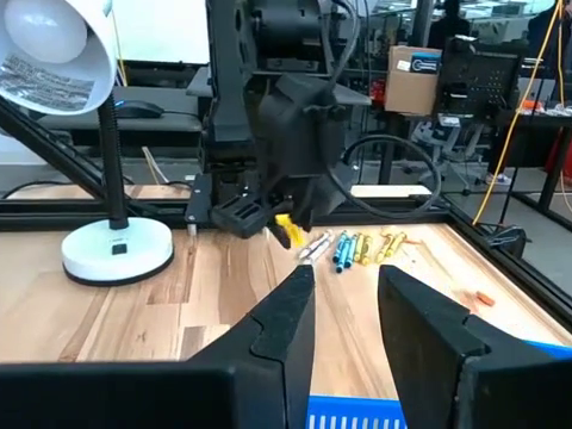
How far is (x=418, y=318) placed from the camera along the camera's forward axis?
0.238 ft

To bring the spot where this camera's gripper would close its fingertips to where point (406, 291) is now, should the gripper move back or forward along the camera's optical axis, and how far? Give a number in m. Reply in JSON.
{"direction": "back", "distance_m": 0.024}

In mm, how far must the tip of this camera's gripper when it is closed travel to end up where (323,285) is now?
366

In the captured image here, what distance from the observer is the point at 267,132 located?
1.053 ft

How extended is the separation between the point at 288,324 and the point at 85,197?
0.676m

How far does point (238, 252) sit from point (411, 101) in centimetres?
190.1

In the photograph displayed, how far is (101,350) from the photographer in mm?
362

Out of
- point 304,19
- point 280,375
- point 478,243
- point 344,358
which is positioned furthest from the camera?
point 478,243

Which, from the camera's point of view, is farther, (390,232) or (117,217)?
(390,232)

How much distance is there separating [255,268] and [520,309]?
0.321 m

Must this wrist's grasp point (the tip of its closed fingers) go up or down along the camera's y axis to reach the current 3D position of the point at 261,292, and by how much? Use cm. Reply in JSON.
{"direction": "down", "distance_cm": 7.2}

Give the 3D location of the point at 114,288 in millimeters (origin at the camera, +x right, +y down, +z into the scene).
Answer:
(-190, 84, 447)

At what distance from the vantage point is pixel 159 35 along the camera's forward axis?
2793 millimetres

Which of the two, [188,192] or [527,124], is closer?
[188,192]

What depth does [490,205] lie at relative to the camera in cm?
284.1

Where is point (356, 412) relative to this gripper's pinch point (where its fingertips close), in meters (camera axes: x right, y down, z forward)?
(0.028, 0.113, 0.143)

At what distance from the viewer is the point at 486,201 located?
9.430 ft

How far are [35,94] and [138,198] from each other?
0.258 m

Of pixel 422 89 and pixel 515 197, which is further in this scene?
pixel 515 197

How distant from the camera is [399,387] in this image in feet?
0.280

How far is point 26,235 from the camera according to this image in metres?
0.551

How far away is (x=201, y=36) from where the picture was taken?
2829 mm

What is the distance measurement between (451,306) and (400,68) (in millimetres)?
2241

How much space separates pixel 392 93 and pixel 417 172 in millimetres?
1465

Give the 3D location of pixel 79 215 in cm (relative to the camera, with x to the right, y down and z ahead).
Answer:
(-29.7, 0.1, 57.9)

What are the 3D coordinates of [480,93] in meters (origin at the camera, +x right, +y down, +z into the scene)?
(1.077, -0.668, 2.043)

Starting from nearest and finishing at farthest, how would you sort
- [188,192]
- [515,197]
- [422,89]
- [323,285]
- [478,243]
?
[323,285] → [478,243] → [188,192] → [422,89] → [515,197]
